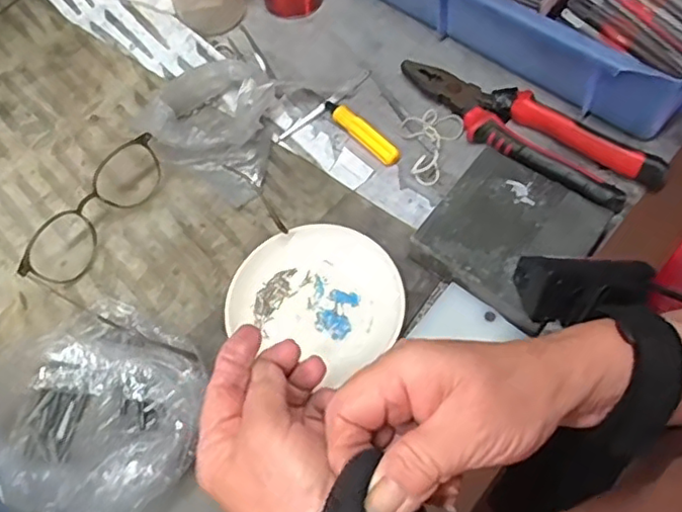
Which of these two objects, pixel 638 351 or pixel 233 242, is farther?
pixel 233 242

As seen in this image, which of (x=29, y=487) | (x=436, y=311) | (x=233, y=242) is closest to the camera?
(x=29, y=487)

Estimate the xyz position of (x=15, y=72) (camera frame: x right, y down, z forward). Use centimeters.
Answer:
(-30.8, -17.5, 59.4)

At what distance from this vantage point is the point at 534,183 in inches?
18.05

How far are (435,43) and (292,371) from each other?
14.73 inches

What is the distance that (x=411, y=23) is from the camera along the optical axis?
58.6 centimetres

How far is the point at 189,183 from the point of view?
0.516 meters

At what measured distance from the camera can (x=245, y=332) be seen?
339 millimetres

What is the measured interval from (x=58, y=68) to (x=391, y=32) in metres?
0.316

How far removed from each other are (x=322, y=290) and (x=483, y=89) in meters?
0.224

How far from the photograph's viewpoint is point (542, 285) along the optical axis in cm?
33.8

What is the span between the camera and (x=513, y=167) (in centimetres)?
46.9

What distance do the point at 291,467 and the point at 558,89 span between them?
394 mm

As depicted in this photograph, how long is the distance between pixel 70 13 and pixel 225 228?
32.2 cm

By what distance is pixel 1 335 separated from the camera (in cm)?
46.3

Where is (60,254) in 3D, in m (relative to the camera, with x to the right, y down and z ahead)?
(-0.217, -0.003, 0.498)

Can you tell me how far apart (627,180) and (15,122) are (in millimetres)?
520

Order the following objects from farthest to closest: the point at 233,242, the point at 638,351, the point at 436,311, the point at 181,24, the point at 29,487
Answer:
the point at 181,24
the point at 233,242
the point at 436,311
the point at 29,487
the point at 638,351

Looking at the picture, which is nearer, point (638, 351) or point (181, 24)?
point (638, 351)

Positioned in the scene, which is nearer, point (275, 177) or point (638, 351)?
point (638, 351)

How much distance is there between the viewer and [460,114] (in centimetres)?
52.3

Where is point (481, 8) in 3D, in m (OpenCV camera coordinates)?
(0.114, -0.201, 0.499)

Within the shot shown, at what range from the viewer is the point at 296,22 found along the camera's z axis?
60.6cm
